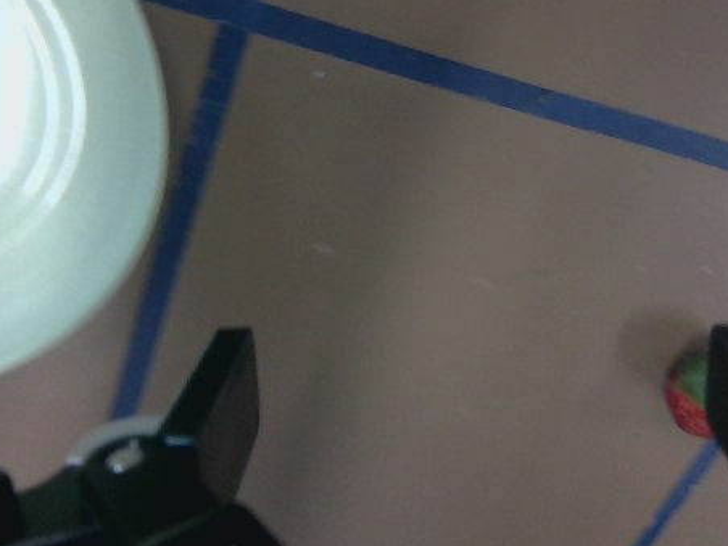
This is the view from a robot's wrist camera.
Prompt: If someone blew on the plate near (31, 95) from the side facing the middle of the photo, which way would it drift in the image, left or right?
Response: left

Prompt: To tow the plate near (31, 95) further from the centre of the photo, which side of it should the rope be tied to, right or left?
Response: left

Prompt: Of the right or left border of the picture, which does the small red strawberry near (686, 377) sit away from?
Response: left

